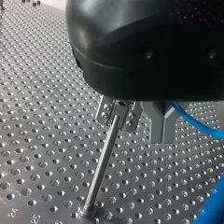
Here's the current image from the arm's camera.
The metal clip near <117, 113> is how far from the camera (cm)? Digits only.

21.3

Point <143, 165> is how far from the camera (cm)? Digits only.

34.7

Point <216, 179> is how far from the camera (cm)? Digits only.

35.7

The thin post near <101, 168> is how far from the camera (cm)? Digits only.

24.1

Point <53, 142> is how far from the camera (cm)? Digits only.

34.7

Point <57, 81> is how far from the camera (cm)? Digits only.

47.2

